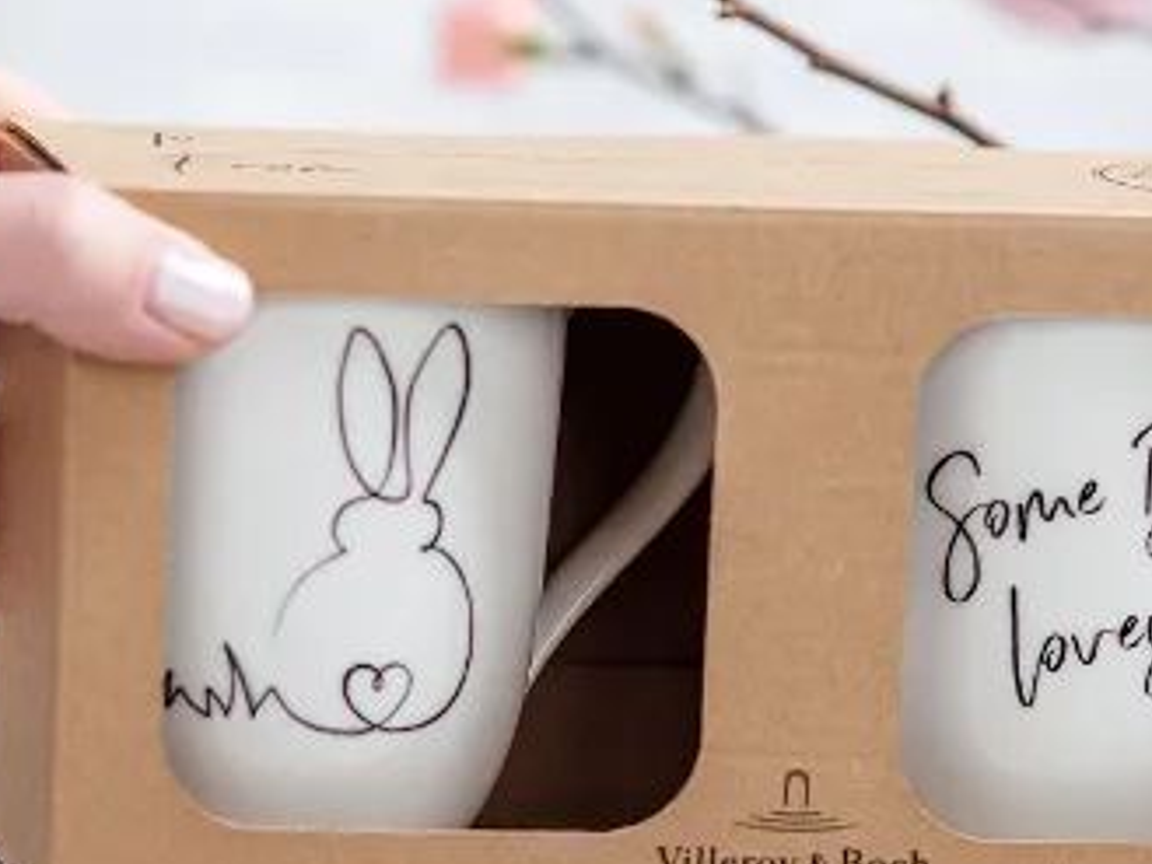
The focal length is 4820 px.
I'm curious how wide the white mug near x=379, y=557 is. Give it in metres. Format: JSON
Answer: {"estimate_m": 0.093}
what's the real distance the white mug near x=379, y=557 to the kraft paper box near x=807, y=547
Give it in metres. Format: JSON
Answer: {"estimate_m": 0.070}
